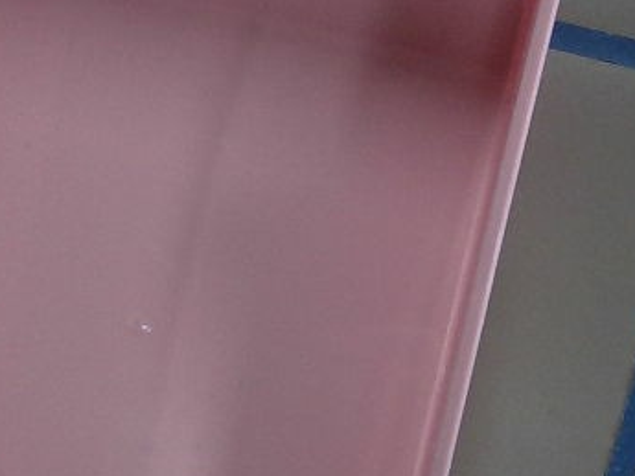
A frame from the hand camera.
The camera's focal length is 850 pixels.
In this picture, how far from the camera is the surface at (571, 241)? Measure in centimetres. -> 29.4 centimetres.
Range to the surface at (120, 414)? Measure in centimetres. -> 33.7 centimetres.
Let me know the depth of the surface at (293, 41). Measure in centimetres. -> 30.8 centimetres.
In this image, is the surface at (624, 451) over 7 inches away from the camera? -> Yep.
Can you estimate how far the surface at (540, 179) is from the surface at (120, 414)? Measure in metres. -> 0.179 metres.
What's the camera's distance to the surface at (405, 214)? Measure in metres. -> 0.304 metres.
